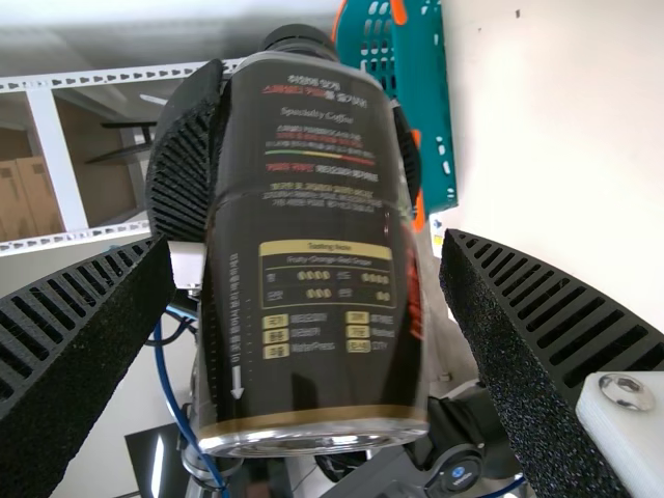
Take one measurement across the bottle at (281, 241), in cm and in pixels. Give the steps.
Physical size ≈ 4.9 cm
Edge pixels: (206, 243), (411, 238)
Size in pixels = √((411 - 206)² + (243 - 238)²) = 205 px
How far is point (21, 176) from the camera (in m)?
0.996
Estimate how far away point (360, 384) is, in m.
0.085
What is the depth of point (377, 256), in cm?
9.2
